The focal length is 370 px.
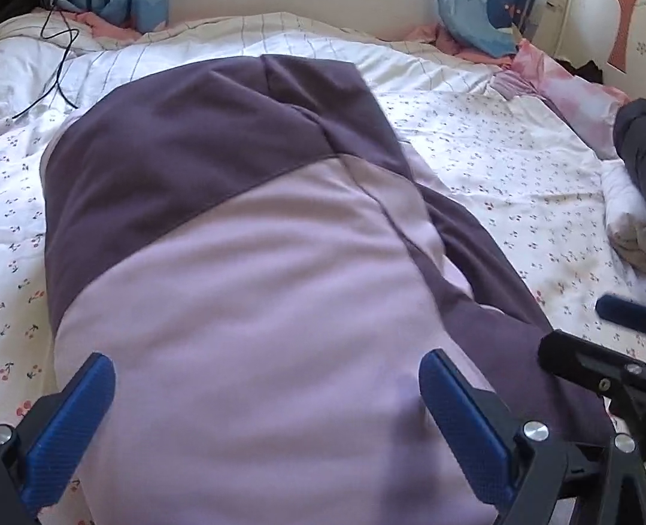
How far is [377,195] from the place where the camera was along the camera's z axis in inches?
7.13

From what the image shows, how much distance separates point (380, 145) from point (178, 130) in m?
0.11

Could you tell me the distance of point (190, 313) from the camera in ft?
0.42

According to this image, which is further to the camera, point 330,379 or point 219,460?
point 330,379

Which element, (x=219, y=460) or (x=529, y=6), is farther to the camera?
(x=529, y=6)

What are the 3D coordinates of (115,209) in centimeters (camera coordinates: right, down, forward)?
(-9.7, -2.5, 15.3)

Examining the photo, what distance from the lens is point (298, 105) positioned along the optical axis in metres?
0.20

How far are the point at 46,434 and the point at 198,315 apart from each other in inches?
2.86

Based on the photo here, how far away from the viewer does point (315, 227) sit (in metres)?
0.16

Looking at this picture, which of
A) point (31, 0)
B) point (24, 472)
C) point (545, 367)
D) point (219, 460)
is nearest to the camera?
point (24, 472)

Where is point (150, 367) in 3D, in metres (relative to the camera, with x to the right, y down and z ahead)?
(-0.059, 0.038, 0.115)

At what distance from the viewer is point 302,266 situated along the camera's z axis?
146 mm

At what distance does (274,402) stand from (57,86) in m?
0.73

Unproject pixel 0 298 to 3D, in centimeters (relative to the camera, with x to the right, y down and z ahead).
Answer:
(-27.5, 3.4, 22.7)

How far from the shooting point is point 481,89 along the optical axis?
2.483ft

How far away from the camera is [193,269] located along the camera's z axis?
5.42 inches

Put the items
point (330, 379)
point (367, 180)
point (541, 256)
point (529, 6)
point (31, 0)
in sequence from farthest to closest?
point (529, 6), point (31, 0), point (541, 256), point (367, 180), point (330, 379)

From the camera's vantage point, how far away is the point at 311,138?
0.18 m

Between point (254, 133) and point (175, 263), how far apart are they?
3.06 inches

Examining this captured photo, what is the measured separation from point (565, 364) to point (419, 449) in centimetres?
8.3

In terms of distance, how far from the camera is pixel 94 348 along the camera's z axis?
0.12m

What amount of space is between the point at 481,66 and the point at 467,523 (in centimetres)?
105.8

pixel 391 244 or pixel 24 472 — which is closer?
pixel 24 472
